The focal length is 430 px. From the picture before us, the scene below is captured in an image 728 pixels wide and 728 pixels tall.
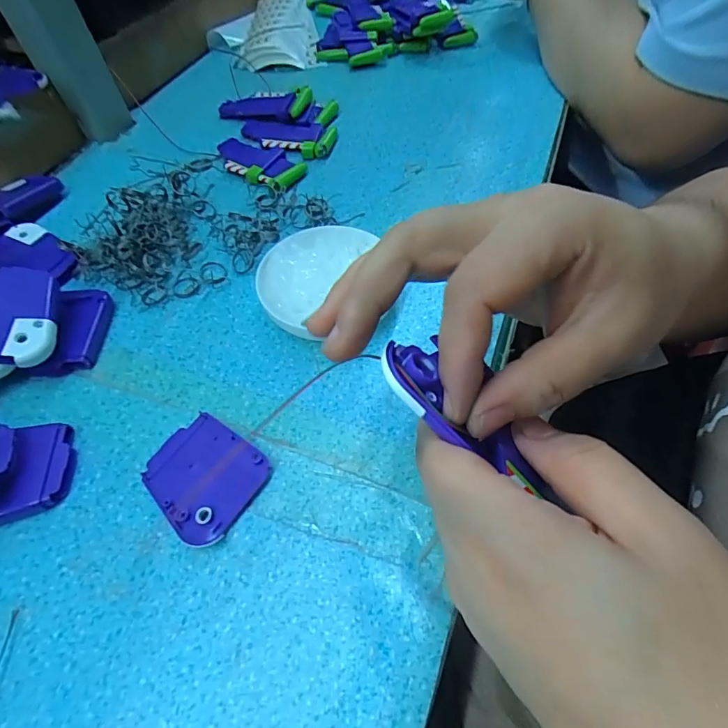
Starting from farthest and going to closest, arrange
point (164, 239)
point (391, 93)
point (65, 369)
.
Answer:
point (391, 93) → point (164, 239) → point (65, 369)

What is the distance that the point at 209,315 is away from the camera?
0.954 feet

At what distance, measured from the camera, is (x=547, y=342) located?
14.4 centimetres

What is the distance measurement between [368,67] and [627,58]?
10.16 inches

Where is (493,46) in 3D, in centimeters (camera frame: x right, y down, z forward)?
(15.2, -37.3, 50.9)

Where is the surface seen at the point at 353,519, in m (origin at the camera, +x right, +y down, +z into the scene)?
(-0.005, 0.077, 0.215)

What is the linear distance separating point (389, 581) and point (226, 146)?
38.4 centimetres

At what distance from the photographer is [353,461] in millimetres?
231

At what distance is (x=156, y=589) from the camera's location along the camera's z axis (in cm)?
20.1

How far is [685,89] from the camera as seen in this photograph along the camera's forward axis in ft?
1.102

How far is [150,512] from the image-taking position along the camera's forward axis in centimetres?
22.0

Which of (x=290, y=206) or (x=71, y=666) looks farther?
(x=290, y=206)

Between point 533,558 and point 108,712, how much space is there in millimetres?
185

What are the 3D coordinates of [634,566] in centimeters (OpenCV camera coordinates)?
(6.2, 4.6, 9.9)

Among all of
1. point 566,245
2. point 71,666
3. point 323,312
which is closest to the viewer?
point 566,245

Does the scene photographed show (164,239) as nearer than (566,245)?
No

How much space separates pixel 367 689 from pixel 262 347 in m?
0.186

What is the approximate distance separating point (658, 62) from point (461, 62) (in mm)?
212

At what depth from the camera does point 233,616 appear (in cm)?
19.4

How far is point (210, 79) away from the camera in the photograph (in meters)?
0.475

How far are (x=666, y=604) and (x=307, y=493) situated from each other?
16.0 cm

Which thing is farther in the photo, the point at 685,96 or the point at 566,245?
the point at 685,96

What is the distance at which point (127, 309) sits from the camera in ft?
0.969
